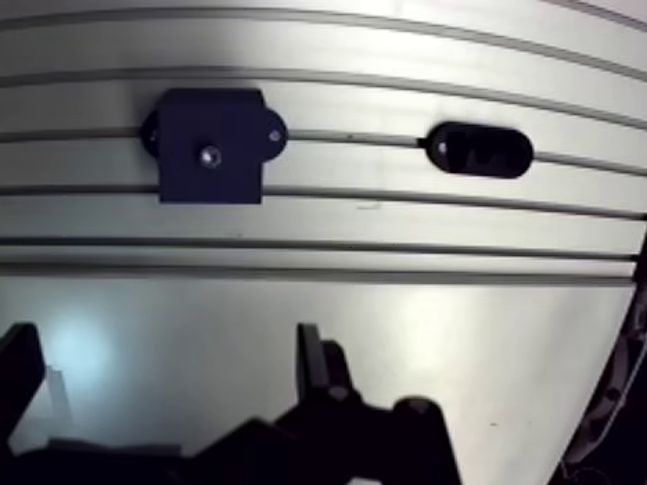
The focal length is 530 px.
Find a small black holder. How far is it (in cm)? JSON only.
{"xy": [212, 132], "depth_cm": 35.7}
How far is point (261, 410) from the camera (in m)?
0.551
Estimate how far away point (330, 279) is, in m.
0.485
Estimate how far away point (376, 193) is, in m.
0.459
